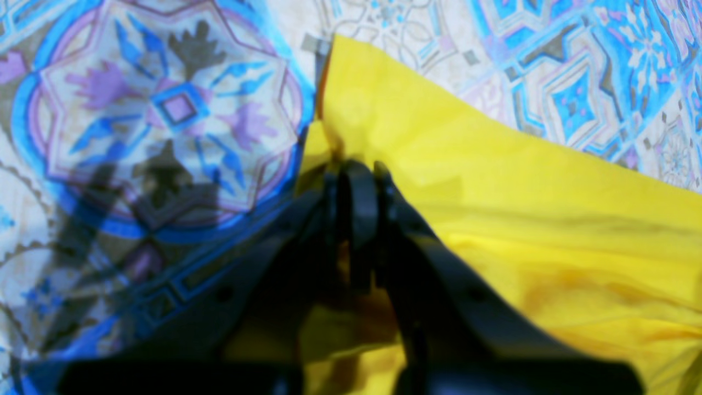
How much distance separates the camera from pixel [63, 152]?
about 89 mm
Give the depth of pixel [15, 261] relative to the camera.
about 86 mm
Determine whether pixel [391, 217] is located at a distance greater than 54 mm from the camera. True or false?
true
the depth at pixel [338, 174]?
about 106 mm
Tell me how far it is between pixel [63, 152] and pixel [338, 174].
about 84 mm
